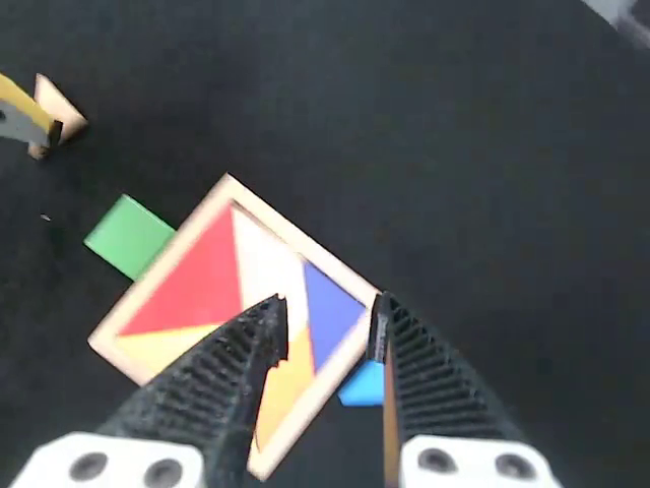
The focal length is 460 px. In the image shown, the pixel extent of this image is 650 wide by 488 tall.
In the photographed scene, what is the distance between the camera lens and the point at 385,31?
28.7 centimetres

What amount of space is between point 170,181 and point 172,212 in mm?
19

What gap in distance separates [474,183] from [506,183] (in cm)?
2.0

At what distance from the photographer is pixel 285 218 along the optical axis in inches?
10.73

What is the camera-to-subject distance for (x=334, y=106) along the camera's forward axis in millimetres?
280

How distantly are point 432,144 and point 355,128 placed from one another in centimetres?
4.8

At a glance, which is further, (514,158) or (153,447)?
(514,158)

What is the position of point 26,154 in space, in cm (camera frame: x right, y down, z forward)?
(-16.9, -4.8, 26.8)

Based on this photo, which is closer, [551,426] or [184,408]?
[184,408]

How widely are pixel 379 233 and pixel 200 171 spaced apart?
112mm

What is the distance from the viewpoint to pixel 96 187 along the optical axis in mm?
268

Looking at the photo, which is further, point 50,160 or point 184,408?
point 50,160

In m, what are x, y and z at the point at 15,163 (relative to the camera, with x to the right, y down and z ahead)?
(-0.175, -0.043, 0.267)

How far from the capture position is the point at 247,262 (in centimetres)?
27.0

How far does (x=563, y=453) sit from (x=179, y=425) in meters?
0.270

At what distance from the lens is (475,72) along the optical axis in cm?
28.8

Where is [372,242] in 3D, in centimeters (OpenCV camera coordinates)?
(3.2, 0.3, 27.4)

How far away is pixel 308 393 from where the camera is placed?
263 millimetres

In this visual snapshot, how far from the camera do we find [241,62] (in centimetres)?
27.9

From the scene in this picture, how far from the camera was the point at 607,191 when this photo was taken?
0.287 meters

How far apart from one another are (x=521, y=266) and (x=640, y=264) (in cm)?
7.6
